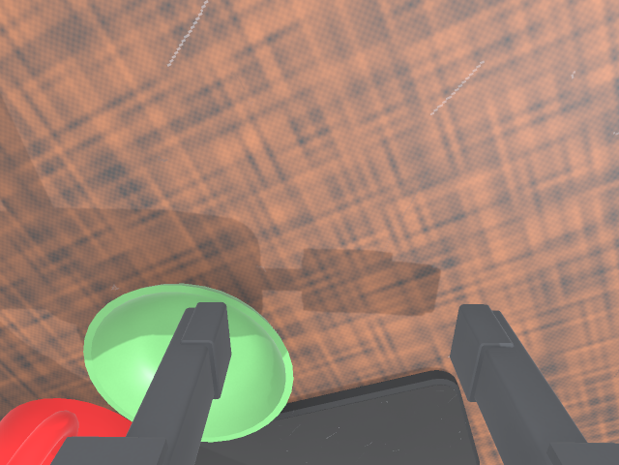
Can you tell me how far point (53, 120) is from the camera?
0.472ft

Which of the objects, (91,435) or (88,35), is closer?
(88,35)

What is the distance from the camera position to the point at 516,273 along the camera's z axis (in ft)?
0.54

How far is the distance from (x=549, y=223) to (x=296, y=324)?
0.355ft

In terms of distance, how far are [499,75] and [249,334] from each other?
0.14m

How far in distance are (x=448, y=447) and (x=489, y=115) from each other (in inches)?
6.14

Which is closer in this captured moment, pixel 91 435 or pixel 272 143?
pixel 272 143

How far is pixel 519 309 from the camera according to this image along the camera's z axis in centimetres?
17.2

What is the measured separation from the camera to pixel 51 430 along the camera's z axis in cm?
15.7

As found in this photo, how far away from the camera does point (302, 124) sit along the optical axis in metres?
0.14

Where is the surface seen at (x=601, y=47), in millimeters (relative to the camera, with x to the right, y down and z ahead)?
(90, -57, 127)

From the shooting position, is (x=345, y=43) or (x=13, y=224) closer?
(x=345, y=43)

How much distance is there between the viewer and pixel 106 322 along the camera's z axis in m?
0.16

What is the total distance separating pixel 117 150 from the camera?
0.485ft

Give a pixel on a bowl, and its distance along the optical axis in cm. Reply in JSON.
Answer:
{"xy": [146, 335], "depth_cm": 18.0}

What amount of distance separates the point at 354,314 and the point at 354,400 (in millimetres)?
44

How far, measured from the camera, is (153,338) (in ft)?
0.59

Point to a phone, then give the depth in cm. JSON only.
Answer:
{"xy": [362, 428], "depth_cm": 19.6}

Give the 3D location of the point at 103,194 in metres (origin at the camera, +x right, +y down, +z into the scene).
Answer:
(-0.078, -0.014, 0.156)
